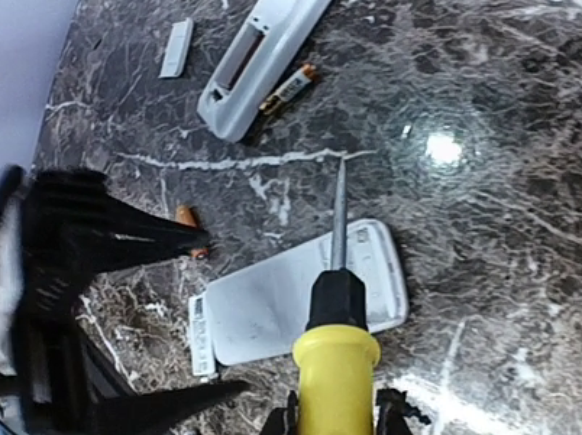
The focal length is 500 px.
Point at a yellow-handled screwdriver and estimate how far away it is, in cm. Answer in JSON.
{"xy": [336, 353], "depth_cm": 9.5}
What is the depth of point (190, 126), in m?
0.36
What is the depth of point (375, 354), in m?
0.10
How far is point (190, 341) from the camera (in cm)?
32.7
